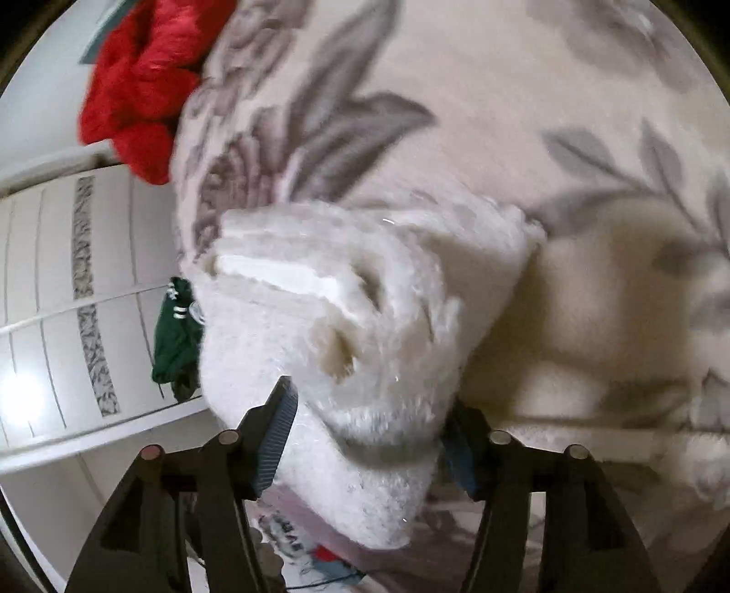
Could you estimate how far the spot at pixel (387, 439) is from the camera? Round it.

around 8 cm

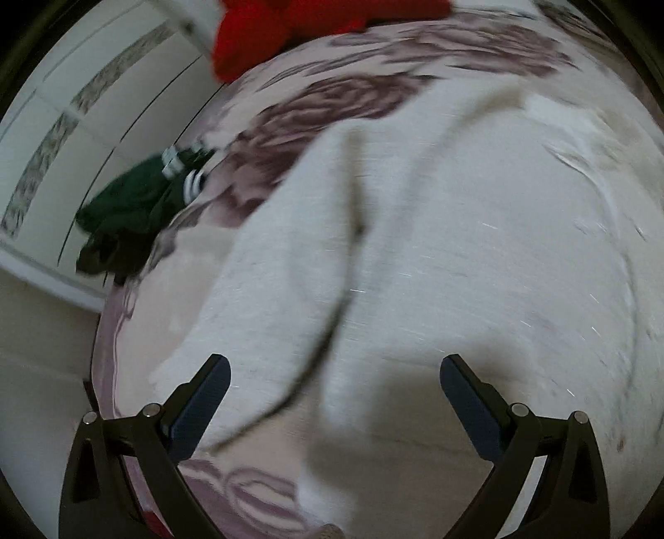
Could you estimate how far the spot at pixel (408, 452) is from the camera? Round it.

around 14 cm

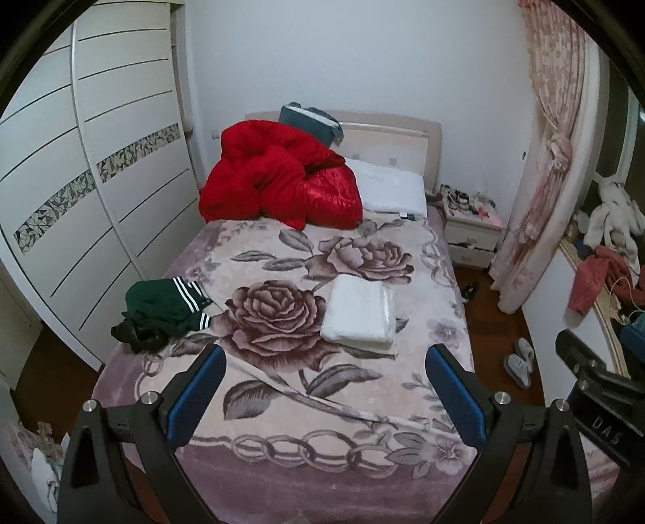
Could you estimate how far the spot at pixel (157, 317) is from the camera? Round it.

around 72 cm

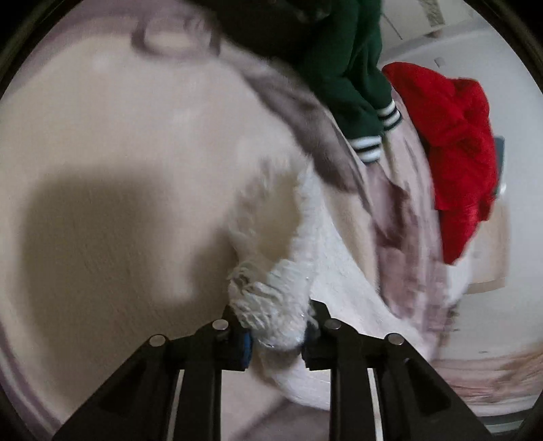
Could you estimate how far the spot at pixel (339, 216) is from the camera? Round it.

around 16 cm

